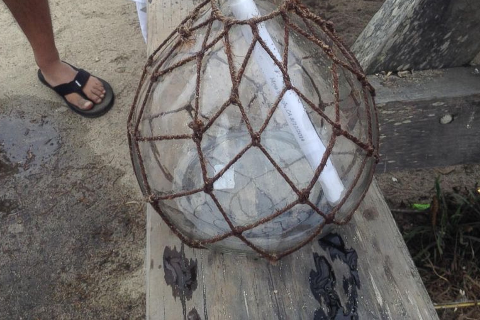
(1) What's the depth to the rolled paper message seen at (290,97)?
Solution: approximately 79.6 centimetres
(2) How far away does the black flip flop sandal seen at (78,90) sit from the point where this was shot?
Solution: approximately 183.7 centimetres
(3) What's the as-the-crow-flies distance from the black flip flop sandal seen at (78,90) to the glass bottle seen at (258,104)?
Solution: approximately 111.2 centimetres
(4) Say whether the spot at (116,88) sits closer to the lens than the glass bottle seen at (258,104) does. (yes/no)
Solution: no
